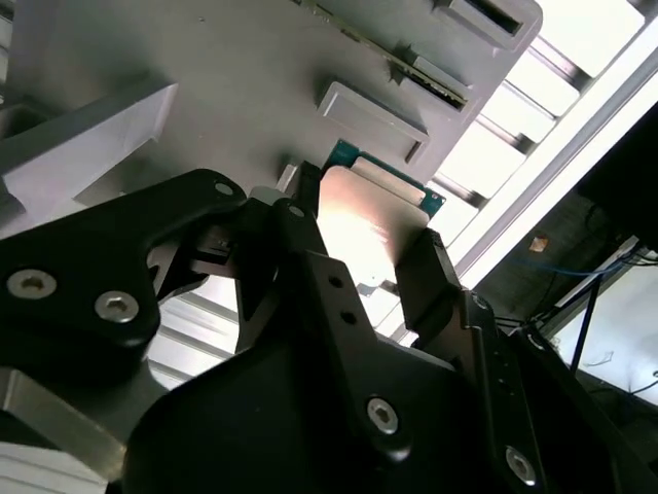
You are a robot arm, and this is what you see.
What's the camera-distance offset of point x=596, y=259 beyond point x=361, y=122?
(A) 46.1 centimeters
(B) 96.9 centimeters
(B)
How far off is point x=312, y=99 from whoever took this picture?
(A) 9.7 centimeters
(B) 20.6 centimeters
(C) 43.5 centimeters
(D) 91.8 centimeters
(B)
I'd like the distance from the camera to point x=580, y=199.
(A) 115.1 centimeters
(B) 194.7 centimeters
(A)
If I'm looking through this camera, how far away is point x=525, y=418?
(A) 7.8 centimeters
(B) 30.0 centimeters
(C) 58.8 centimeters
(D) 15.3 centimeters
(A)
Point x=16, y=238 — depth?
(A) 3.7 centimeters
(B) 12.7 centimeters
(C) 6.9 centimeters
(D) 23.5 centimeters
(C)
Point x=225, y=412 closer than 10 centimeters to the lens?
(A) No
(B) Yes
(B)
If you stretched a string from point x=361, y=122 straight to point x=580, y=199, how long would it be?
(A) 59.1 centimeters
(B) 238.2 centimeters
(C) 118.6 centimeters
(C)
